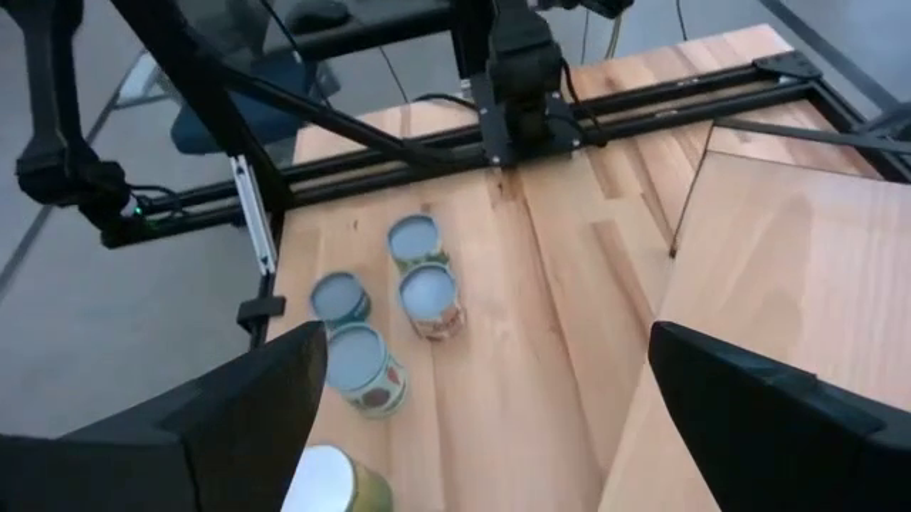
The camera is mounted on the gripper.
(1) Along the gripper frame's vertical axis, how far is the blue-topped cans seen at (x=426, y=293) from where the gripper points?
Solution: 14.3 centimetres down.
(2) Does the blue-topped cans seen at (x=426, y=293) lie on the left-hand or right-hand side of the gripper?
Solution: Left.
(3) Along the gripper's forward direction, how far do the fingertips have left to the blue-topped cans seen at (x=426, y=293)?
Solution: Approx. 33.5 centimetres.
